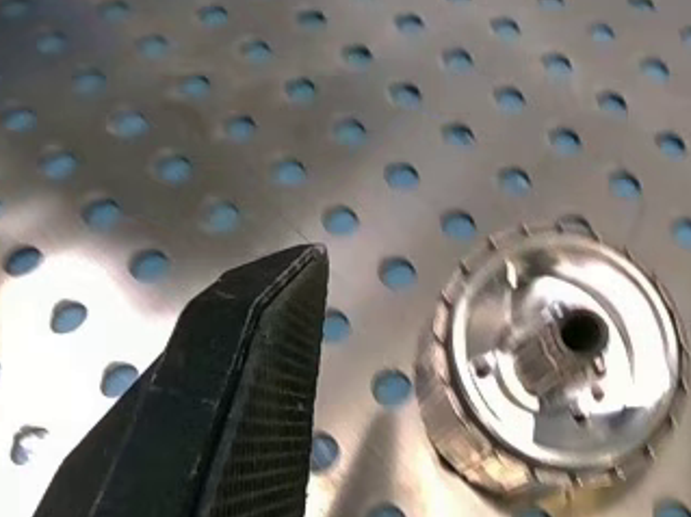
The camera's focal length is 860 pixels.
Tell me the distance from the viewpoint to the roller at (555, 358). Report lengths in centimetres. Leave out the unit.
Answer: 10.9
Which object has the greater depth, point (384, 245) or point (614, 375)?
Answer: point (384, 245)
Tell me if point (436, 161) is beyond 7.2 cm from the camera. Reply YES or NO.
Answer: YES.
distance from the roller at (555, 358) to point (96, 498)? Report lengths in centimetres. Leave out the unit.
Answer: 6.2
